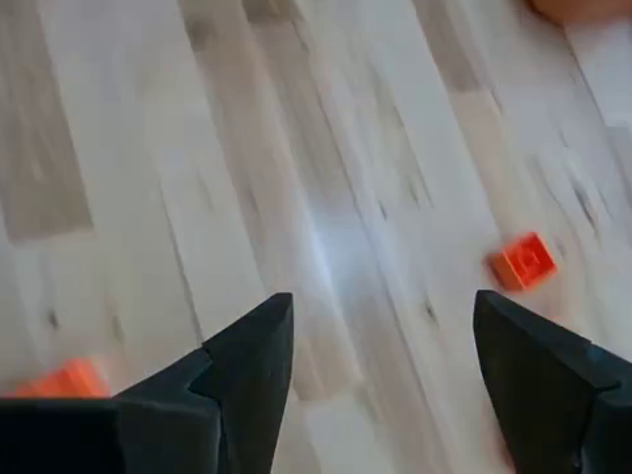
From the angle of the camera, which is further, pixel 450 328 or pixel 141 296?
pixel 450 328

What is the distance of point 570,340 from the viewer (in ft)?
0.24

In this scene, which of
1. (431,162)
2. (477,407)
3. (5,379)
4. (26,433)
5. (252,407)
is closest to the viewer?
(26,433)

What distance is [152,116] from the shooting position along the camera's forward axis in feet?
0.94

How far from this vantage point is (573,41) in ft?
1.16

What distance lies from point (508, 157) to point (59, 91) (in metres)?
0.32

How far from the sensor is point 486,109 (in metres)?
0.33

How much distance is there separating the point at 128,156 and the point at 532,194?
11.35 inches

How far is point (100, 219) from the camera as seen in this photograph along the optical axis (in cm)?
27.1

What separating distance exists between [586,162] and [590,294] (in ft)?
0.35

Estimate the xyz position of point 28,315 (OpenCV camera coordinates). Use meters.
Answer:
(-0.165, 0.045, 0.255)

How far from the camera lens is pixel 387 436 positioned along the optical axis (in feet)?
0.88

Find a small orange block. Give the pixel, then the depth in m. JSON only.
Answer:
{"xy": [524, 261], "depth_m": 0.287}

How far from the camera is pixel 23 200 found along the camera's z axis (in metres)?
0.27

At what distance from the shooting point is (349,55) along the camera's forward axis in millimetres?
319

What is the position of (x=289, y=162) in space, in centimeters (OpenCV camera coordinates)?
(-1.8, -5.1, 29.6)

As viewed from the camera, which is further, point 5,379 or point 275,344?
point 5,379

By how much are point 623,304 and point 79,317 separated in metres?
0.38
